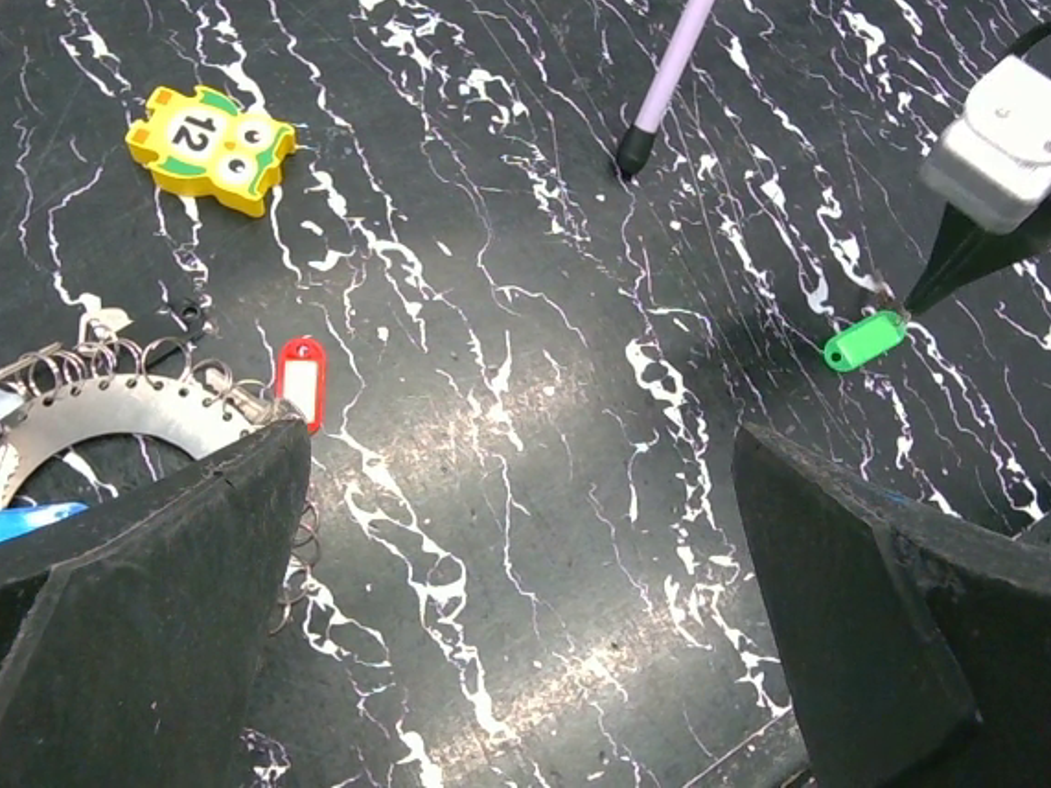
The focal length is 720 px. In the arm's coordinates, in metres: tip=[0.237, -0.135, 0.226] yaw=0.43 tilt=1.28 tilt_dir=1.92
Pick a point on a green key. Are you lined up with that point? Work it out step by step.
Green key: at (880, 332)
Going straight down, the gripper lands at: (404, 556)
Gap right in the picture ≈ 0.265 m
Gap up in the picture ≈ 0.135 m
Picture right, in the arm's axes = (cos(yaw), sin(yaw)) = (cos(0.43), sin(0.43)) = (0.909, 0.417)
Picture up, in the arm's axes = (-sin(yaw), cos(yaw)) = (-0.417, 0.909)
Move = gap right × picture right + gap up × picture up = 0.265 × (0.909, 0.417) + 0.135 × (-0.417, 0.909) = (0.185, 0.233) m
Target = tip + move = (0.237, -0.135) + (0.185, 0.233) = (0.422, 0.098) m
Distance to move = √(0.185² + 0.233²) = 0.298 m
Lined up (within 0.02 m)? 0.298 ≥ 0.02, so no
